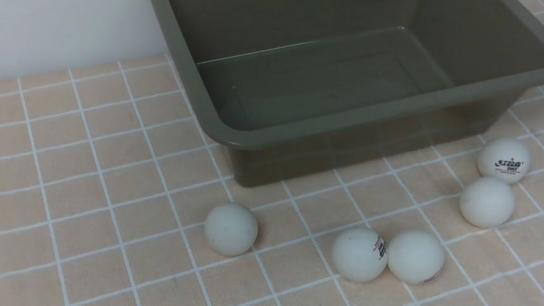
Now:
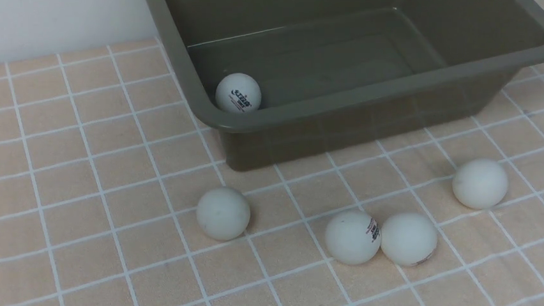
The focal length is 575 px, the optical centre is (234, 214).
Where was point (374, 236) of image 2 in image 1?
[381, 253]
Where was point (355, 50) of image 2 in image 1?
[362, 68]
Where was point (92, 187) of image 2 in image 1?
[102, 201]
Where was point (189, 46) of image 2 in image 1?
[198, 64]
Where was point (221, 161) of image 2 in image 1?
[229, 177]
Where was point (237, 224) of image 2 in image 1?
[244, 240]
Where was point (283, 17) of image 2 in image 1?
[291, 35]
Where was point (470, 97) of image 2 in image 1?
[477, 116]
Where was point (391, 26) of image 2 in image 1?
[398, 45]
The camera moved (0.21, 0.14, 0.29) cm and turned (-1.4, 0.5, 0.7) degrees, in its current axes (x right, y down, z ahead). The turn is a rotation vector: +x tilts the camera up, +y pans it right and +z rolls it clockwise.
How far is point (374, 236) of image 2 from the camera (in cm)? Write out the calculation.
Match in image 1: (381, 253)
Lens distortion: small
With the camera's turn undone = (381, 253) rotated by (1.4, -0.5, -0.7) degrees = (376, 237)
Disparity in x = 376 - 374 = 2 px, too small to triangulate
Depth by eye ≈ 40.6 cm
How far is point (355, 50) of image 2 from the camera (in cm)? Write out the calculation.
Match in image 1: (362, 68)
Lens distortion: small
With the camera's turn undone = (362, 68) rotated by (1.4, -0.5, -0.7) degrees = (356, 52)
Disparity in y = 52 - 50 = 2 px, too small to triangulate
Depth by eye ≈ 57.3 cm
